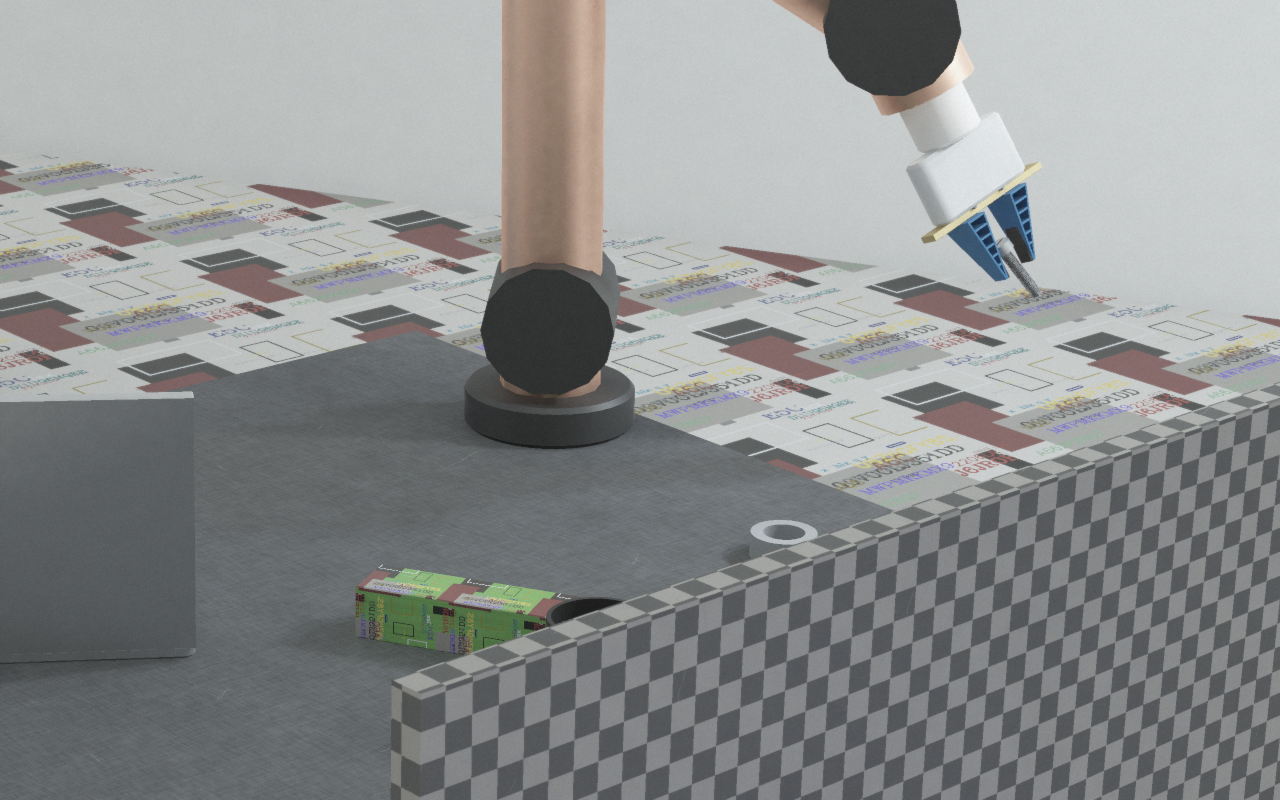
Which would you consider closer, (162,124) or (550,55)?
(550,55)

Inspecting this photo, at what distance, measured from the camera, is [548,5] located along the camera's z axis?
8.123 feet

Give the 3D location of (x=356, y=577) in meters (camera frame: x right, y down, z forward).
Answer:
(-0.206, 0.129, 2.295)

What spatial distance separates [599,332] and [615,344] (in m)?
2.242

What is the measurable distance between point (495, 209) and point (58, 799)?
11.666 feet

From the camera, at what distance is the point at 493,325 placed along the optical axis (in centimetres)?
254.5

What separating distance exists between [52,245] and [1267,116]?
6.479 feet

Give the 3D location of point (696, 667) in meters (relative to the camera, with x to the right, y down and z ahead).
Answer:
(0.027, 0.126, 1.489)

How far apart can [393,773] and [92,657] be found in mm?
789

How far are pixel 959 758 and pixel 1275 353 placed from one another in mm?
3306

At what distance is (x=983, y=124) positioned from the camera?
8.386 ft

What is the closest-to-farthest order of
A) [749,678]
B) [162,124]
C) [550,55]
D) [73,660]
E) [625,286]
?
[749,678] < [73,660] < [550,55] < [625,286] < [162,124]

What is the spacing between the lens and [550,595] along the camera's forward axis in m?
2.175

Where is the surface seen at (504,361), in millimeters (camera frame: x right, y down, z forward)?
(-110, -31, 2555)

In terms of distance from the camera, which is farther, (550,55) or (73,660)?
(550,55)

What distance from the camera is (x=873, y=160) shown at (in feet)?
16.993

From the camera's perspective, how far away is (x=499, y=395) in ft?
8.478

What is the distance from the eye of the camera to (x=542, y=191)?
2.526 m

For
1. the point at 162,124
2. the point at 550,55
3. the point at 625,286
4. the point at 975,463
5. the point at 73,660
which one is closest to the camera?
the point at 73,660

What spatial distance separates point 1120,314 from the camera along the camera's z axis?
16.459 feet

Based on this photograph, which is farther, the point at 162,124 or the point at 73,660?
the point at 162,124

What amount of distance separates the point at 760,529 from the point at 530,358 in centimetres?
29.4

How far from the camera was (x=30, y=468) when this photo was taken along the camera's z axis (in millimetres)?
2058
